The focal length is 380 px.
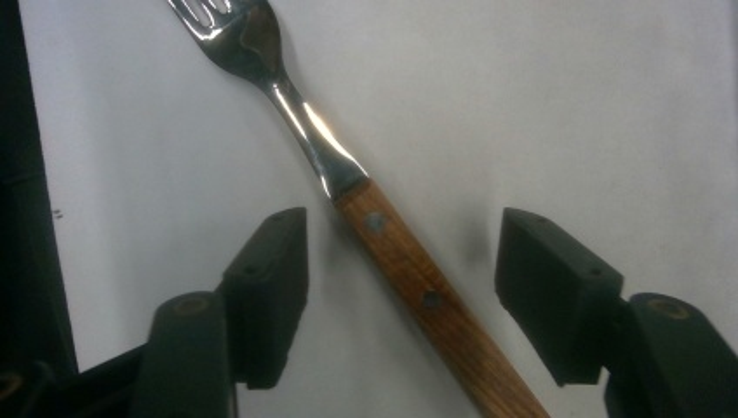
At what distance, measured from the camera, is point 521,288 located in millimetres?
81

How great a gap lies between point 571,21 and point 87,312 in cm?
17.6

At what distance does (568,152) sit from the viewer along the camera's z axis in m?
0.12

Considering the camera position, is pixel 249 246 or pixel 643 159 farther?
pixel 643 159

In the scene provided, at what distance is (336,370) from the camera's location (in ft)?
0.40

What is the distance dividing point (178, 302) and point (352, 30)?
0.295 ft

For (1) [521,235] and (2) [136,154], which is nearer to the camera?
(1) [521,235]

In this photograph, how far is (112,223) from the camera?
0.12 metres

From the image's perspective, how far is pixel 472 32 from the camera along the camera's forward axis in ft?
0.37

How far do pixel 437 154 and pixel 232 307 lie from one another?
0.249 ft

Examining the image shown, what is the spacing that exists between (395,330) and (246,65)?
94 mm

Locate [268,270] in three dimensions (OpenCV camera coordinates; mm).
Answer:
(-18, 11, 67)

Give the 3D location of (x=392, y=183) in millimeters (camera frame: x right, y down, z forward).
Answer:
(8, -8, 117)

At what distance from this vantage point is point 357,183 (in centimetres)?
11.0

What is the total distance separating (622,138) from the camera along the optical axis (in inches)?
4.56

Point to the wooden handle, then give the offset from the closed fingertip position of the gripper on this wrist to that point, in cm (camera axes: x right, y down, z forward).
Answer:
(418, 288), offset (0.6, 1.4, -0.4)

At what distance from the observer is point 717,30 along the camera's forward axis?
0.372ft
